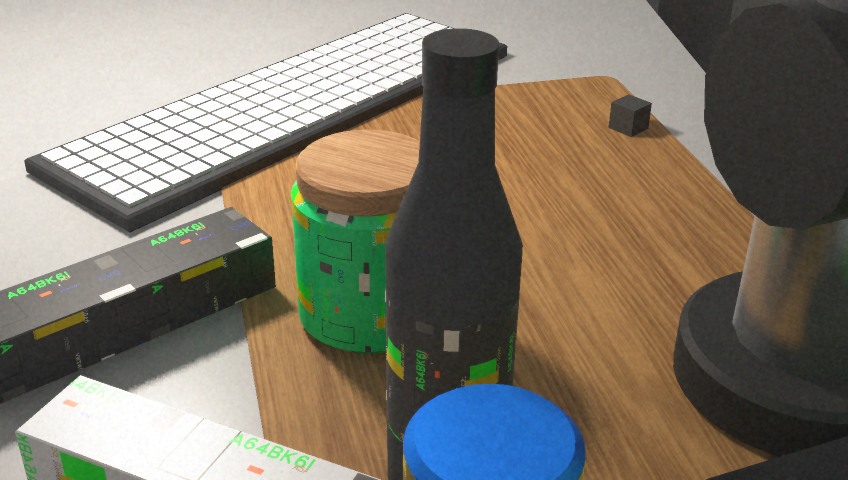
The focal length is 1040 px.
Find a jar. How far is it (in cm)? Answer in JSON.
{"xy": [348, 232], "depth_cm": 56.0}
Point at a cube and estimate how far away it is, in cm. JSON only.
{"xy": [630, 115], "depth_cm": 84.7}
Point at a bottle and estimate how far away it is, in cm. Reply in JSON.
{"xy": [451, 243], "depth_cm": 42.6}
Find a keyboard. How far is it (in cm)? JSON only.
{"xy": [238, 125], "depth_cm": 83.4}
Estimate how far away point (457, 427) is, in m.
0.380
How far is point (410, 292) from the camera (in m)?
0.441
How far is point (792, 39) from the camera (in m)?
0.458
